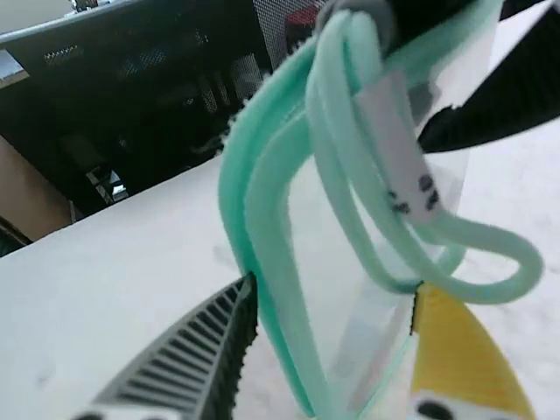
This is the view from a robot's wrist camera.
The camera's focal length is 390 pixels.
How far into the scene is point <103, 199>, counting from the camera?
=> 168.6 cm
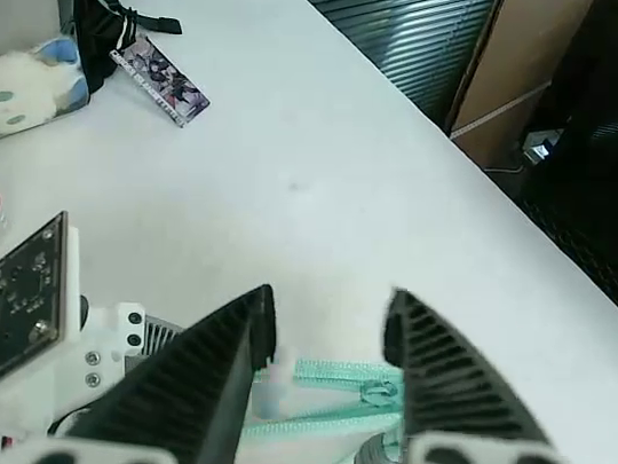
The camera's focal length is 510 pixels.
How far into the scene is point <401, 167>, counting from the camera?
=> 57.1 cm
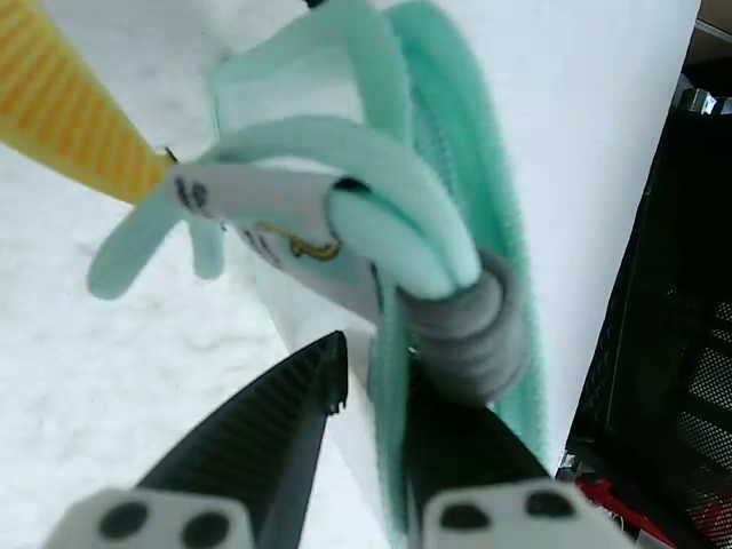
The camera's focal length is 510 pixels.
How far into the scene is point <223, 204>, counting from the camera?
=> 9.3 cm
